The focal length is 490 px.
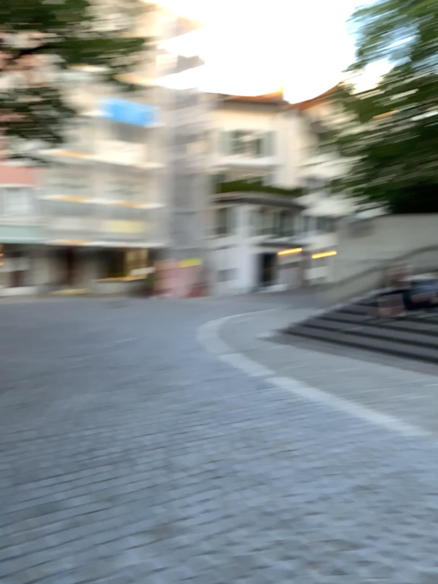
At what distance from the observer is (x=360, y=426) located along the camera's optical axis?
4.77 metres

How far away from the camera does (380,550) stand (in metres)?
2.61

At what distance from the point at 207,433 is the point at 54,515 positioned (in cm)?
174

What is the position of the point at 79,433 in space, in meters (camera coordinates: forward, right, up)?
(4.24, -1.20, -1.28)

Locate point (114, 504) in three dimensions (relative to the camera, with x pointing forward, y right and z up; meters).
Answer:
(2.99, -0.64, -1.34)

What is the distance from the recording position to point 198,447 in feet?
13.2

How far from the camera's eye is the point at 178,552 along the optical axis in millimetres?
2488

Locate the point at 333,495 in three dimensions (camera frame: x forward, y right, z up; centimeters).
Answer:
(325, 76, -139)

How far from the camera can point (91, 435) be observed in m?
4.20

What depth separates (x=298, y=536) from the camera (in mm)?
2697

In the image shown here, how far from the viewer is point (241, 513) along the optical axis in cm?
293

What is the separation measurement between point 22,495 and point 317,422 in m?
2.80

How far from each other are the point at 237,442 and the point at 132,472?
1027mm

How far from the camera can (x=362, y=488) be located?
3385mm

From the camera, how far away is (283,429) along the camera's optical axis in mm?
4555
